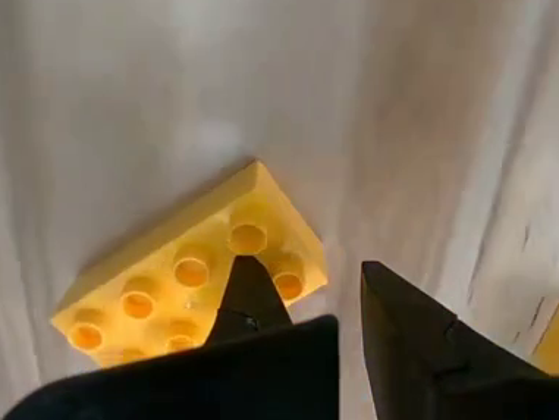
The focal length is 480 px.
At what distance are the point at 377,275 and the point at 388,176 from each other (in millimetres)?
40

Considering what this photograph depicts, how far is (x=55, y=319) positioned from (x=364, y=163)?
9.2 centimetres

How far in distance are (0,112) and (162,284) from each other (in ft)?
0.189

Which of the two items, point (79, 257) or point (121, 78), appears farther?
point (79, 257)

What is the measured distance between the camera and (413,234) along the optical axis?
0.138 metres

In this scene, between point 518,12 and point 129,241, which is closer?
point 518,12

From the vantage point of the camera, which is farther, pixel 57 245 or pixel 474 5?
pixel 57 245

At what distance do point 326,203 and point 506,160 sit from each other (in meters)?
0.052

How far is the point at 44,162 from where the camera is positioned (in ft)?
0.418

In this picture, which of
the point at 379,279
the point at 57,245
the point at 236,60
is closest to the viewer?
the point at 379,279

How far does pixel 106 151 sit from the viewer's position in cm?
12.6

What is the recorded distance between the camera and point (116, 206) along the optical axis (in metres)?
0.133

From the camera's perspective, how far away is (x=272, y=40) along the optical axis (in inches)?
4.53

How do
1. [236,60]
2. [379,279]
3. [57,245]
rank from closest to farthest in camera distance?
[379,279] → [236,60] → [57,245]

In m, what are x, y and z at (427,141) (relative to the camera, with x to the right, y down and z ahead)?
(0.040, -0.019, 0.126)

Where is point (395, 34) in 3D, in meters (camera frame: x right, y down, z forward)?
(0.029, -0.043, 0.114)

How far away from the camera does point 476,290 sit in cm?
14.7

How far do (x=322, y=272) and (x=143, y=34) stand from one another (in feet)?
0.237

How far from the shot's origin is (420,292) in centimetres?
8.9

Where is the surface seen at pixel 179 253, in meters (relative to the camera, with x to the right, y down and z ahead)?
(-0.024, 0.011, 0.120)

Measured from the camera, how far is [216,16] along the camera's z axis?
0.370ft

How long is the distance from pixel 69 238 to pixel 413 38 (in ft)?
0.348

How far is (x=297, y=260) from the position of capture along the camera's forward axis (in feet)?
0.392
